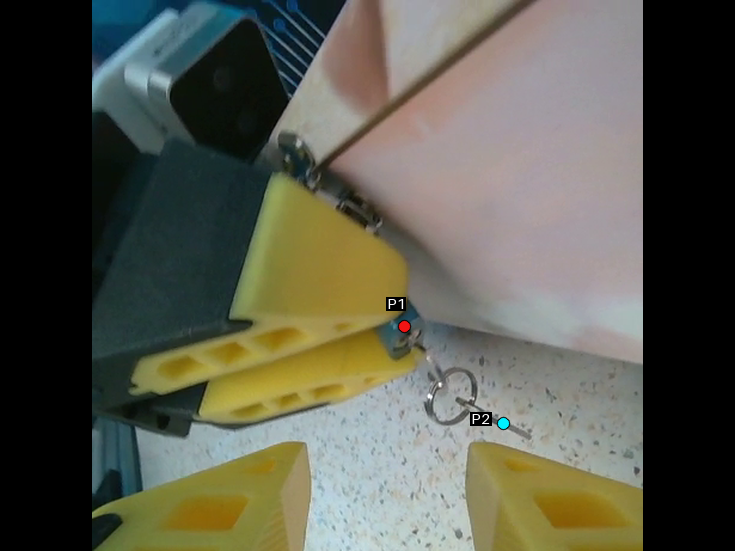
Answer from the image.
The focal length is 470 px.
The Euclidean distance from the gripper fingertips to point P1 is 32 millimeters.
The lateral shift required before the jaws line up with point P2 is 49 millimeters right.
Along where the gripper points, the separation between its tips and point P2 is 80 millimeters.
